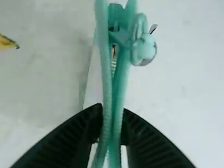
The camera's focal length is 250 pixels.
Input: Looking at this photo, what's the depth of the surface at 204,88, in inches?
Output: Roughly 17.6 inches
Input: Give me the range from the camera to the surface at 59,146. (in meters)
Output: Roughly 0.102 meters
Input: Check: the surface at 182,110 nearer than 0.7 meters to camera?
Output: Yes
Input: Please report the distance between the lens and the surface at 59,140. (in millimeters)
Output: Roughly 106 millimeters
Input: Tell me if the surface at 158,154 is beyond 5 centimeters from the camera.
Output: Yes
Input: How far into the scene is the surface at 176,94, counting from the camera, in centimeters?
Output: Roughly 42.0 centimeters
